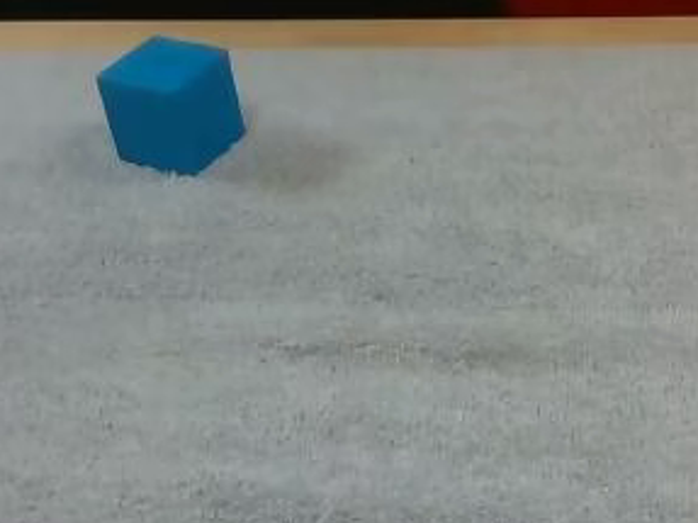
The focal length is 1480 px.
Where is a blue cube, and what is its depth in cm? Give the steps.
Pixel: (173, 115)
Edges: (154, 37), (190, 173)
Span in the image = √((190 − 154)² + (173 − 37)²) = 141 px
Actual span ≈ 6.2 cm
Distance = focal length × actual span / span in the image = 1480 × 6.2 / 141 = 65.1 cm
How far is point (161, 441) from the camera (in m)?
0.503
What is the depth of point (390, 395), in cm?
51.3
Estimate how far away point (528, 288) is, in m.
0.552
